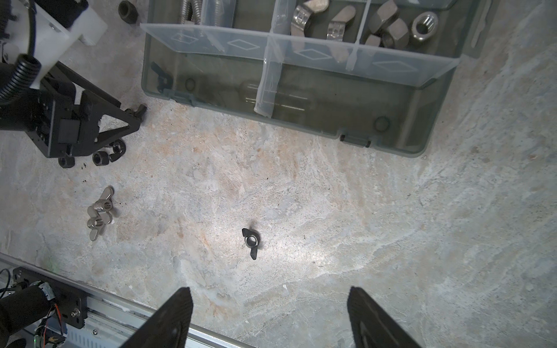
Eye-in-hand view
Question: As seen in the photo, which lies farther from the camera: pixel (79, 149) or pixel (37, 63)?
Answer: pixel (79, 149)

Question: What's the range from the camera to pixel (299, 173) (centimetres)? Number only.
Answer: 23.8

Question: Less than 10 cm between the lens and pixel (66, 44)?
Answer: no

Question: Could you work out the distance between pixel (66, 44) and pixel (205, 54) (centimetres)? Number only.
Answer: 13.3

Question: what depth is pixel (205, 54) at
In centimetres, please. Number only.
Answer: 24.8

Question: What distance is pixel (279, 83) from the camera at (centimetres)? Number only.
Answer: 23.0

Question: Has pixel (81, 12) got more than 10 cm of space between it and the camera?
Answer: yes

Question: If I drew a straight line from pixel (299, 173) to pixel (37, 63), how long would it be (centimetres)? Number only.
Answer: 27.3

